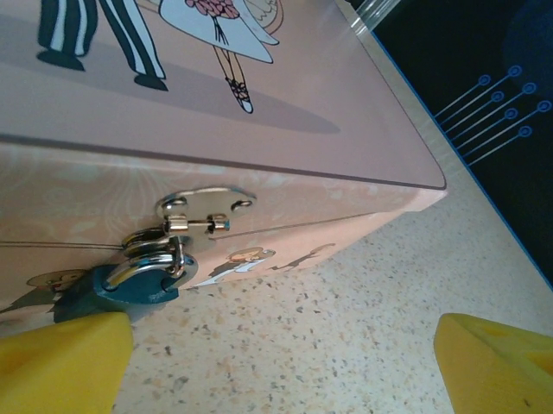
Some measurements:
For a person standing opposite the camera and facing it, which side of the tiny blue padlock @ (112, 291) is the silver clasp @ (203, 207) on from their point of view, left or right?
A. right
B. left

B.

If I add a logo on one half, which half makes it overlap the tiny blue padlock @ (112, 291), right or left?
A. left
B. right

A.

Scrolling through this picture from its upper end, which of the tiny blue padlock @ (112, 291) or the silver clasp @ (203, 207) do you come across first?
A. the tiny blue padlock
B. the silver clasp

B.

